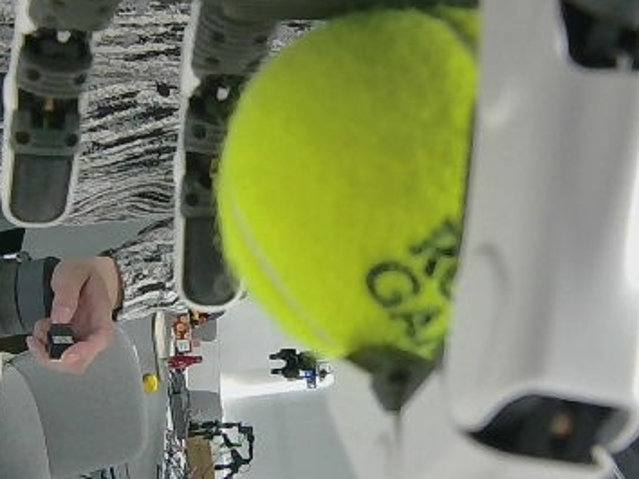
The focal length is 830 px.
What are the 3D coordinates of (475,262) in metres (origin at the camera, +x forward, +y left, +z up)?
(0.074, -0.014, -0.002)

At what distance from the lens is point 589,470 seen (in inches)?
2.98

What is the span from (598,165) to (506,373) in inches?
0.73

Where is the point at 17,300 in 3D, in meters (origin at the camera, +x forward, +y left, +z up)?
(0.847, 0.314, -0.064)

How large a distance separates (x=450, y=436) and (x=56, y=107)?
6.37 inches

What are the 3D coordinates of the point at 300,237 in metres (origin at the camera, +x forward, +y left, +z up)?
(0.100, 0.002, 0.000)

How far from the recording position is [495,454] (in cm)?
7.4

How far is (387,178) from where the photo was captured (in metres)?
0.097

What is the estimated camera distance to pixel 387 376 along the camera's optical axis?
9.4 centimetres

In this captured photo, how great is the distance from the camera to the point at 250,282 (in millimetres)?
108

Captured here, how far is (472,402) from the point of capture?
7.2 centimetres

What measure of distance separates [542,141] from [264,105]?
42 mm

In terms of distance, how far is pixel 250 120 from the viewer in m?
0.104

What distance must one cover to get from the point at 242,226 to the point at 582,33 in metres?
0.050

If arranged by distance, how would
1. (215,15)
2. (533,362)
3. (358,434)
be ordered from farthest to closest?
(215,15) → (358,434) → (533,362)

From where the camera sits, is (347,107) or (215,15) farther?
(215,15)

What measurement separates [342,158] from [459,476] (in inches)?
1.51

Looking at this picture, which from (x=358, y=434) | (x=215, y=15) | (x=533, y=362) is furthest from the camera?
(x=215, y=15)

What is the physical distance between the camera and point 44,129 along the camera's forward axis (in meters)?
0.211

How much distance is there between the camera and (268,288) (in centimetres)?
10.4

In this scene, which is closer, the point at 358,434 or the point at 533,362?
the point at 533,362

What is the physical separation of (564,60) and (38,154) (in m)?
0.174
